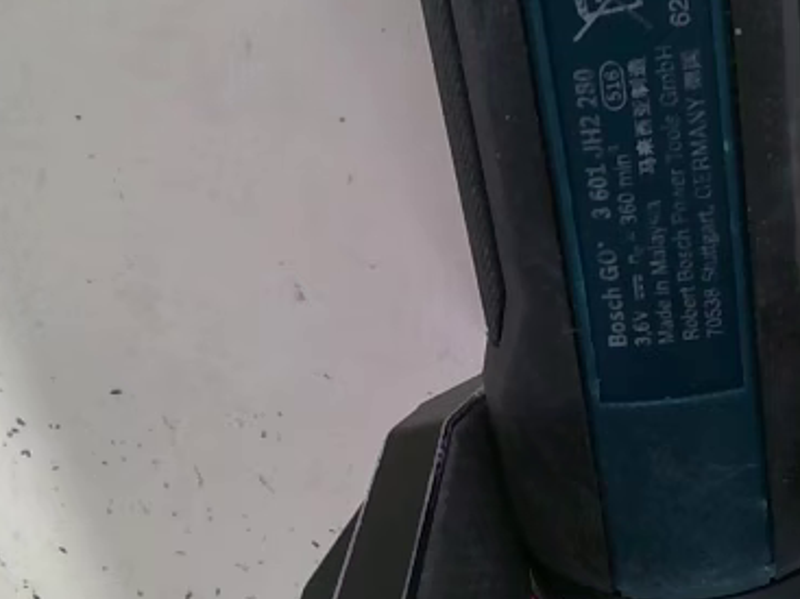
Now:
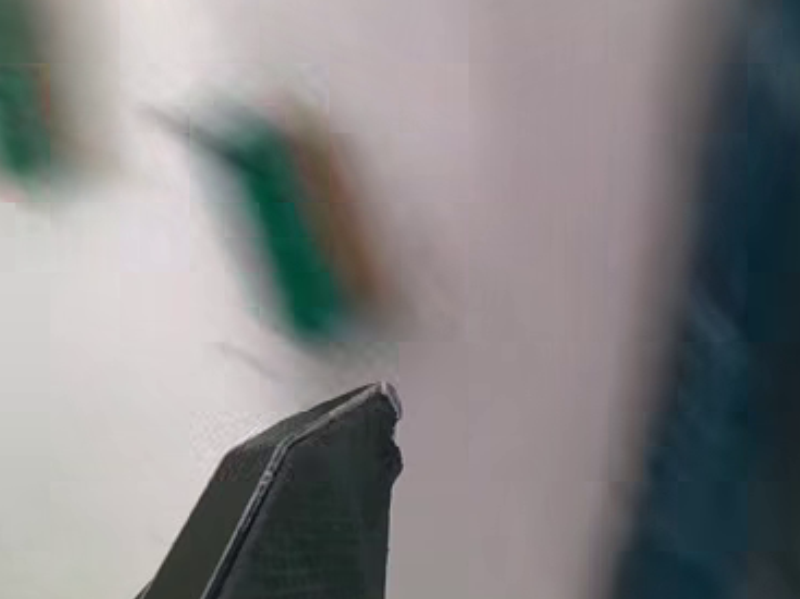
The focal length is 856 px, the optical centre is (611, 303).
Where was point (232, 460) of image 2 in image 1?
on the gripper
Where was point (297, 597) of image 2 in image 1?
on the gripper
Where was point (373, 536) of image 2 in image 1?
on the gripper
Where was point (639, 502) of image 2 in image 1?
moved
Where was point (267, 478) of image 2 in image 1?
on the gripper
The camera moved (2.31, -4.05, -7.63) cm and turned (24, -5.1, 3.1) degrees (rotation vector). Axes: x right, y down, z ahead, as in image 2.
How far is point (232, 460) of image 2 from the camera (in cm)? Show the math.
Match in image 1: it moves with the camera, so can't triangulate
Depth ≈ 8.2 cm
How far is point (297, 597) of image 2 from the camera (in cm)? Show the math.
Match in image 1: it moves with the camera, so can't triangulate
Depth ≈ 7.5 cm
